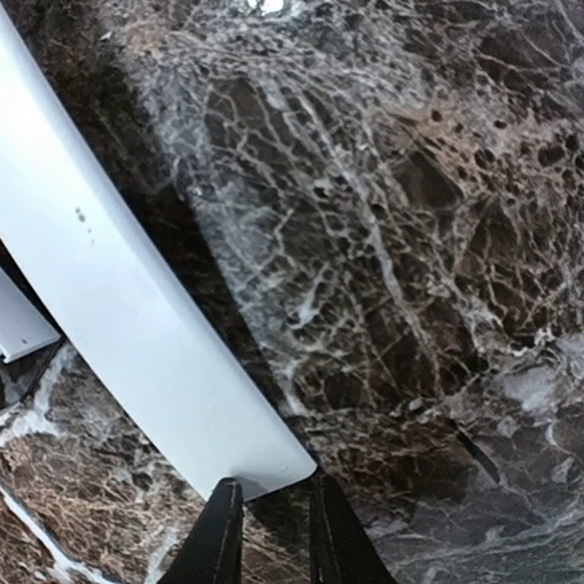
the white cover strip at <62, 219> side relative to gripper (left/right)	left
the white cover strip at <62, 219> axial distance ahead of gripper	13 millimeters
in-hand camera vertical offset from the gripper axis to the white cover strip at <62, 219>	up: 60 millimeters
